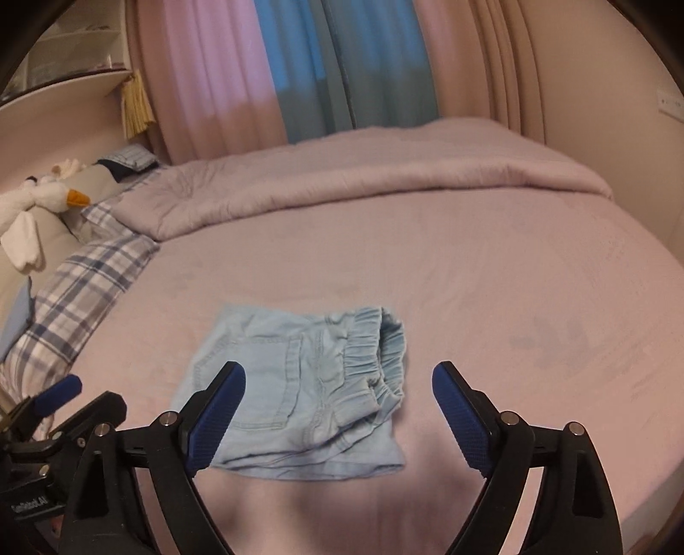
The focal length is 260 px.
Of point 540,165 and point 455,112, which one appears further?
point 455,112

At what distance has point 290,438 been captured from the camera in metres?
0.17

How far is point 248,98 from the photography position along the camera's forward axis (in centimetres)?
109.4

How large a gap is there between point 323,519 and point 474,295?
0.30m

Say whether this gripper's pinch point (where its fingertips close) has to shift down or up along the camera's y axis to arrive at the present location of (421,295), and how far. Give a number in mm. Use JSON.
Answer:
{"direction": "up", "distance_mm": 33}

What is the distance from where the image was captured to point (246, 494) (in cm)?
17.3

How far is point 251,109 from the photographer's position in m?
1.14

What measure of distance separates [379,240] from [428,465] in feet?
1.20

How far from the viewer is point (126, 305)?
1.634ft

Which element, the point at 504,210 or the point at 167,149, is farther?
the point at 167,149

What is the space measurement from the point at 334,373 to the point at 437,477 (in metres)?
0.12

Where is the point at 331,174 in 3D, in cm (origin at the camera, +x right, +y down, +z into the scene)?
(-2.3, -30.1, 62.2)

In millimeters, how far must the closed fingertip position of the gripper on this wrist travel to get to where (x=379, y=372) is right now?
74

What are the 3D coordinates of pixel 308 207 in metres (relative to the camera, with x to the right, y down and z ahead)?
(-0.083, -0.221, 0.653)

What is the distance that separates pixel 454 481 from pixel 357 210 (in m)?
0.54

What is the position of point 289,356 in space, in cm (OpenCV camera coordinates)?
(-5.2, 6.3, 25.5)

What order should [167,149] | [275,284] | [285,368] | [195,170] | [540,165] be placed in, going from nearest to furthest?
[285,368] < [275,284] < [540,165] < [195,170] < [167,149]

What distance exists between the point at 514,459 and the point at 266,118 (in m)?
1.57

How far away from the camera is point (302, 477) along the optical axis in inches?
7.08

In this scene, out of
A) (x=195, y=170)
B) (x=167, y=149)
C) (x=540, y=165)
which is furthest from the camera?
(x=167, y=149)

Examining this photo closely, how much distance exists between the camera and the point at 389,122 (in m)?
1.15

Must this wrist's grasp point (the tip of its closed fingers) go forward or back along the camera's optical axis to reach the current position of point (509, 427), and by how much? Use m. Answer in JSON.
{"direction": "back", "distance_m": 0.066}

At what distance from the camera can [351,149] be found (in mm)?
884

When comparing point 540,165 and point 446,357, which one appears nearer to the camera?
point 446,357

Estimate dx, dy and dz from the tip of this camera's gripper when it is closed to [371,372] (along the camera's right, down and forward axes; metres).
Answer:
(0.022, 0.024, 0.066)

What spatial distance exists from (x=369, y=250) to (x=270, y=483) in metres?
0.36

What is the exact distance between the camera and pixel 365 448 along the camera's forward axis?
172 millimetres
